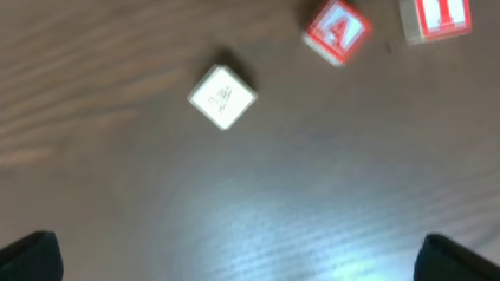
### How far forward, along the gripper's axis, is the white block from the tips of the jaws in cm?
15.6

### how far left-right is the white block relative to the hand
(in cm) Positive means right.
-0.7

